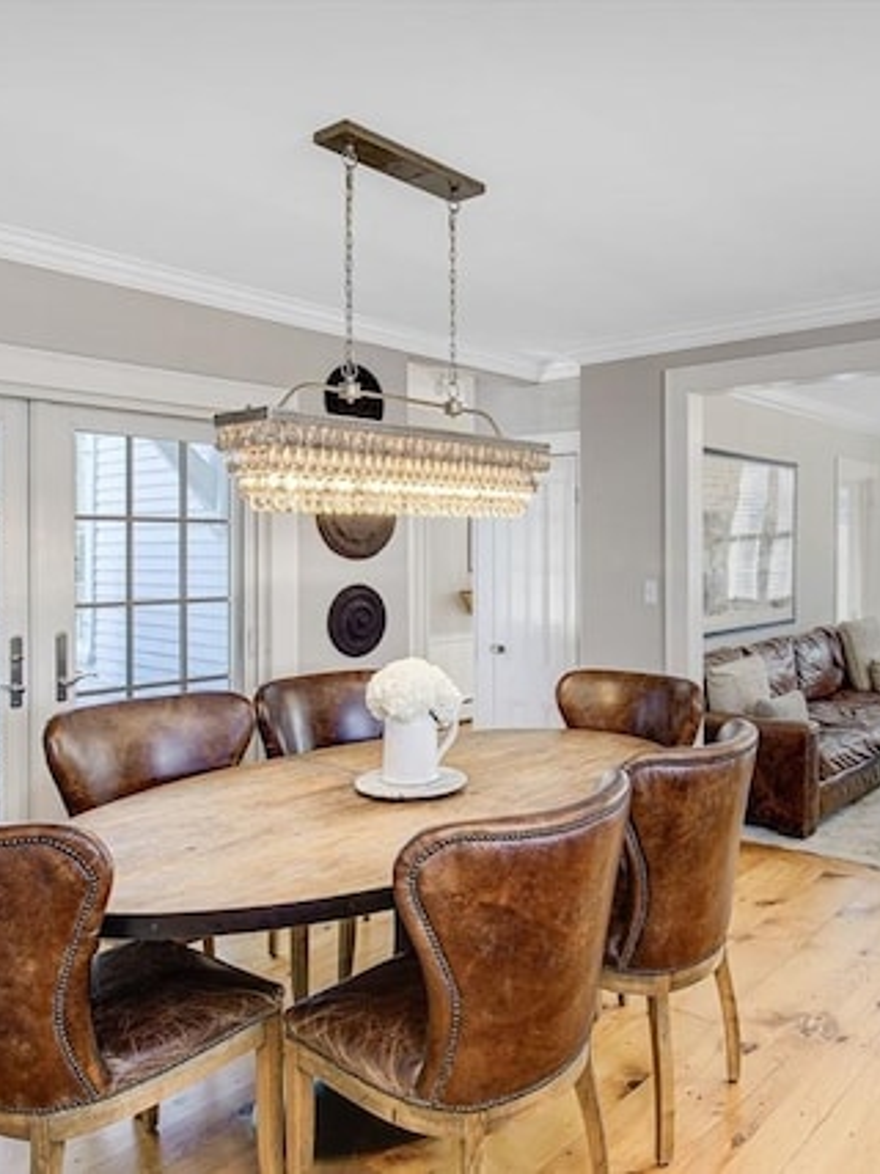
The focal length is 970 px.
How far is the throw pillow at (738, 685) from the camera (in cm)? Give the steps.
Edge pixels: (706, 689), (771, 689)
True size ≈ 32.0 cm
Size in pixels = 771 - 706 = 65 px
Distance from the camera = focal length × true size / size in pixels = 970 × 32.0 / 65 = 477.5 cm
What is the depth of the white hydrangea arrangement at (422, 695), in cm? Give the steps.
Edge pixels: (365, 693), (466, 698)
True size ≈ 25.3 cm
Size in pixels = √((466 - 365)² + (698 - 693)²) = 101 px
Distance from the camera = focal length × true size / size in pixels = 970 × 25.3 / 101 = 243.0 cm
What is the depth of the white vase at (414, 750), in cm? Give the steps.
Edge pixels: (382, 736), (457, 736)
True size ≈ 18.9 cm
Size in pixels = 457 - 382 = 75 px
Distance from the camera = focal length × true size / size in pixels = 970 × 18.9 / 75 = 244.4 cm
